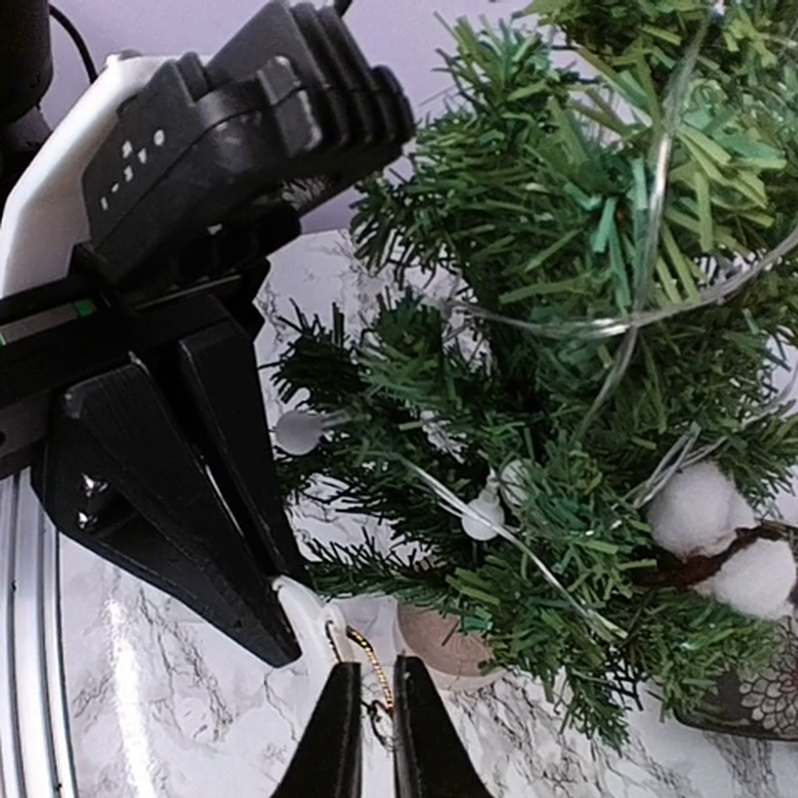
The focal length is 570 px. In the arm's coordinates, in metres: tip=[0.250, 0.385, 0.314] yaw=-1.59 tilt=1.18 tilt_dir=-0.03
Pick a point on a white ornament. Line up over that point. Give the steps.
White ornament: at (694, 511)
Spot straight below the gripper: (360, 778)
Gap right in the image ≈ 0.116 m
Gap up in the image ≈ 0.064 m
Image right, in the arm's axes = (cos(yaw), sin(yaw)) = (cos(-1.59), sin(-1.59)) = (-0.019, -1.000)
Image up, in the arm's axes = (-sin(yaw), cos(yaw)) = (1.000, -0.019)
Move = gap right · image right + gap up · image up = 0.116 · (-0.019, -1.000) + 0.064 · (1.000, -0.019) = (0.062, -0.117) m
Target = tip + move = (0.250, 0.385) + (0.062, -0.117) = (0.312, 0.268) m
Length of the move = √(0.062² + (-0.117)²) = 0.132 m
Lined up to begin with (within 0.02 m)? 0.132 ≥ 0.02, so no
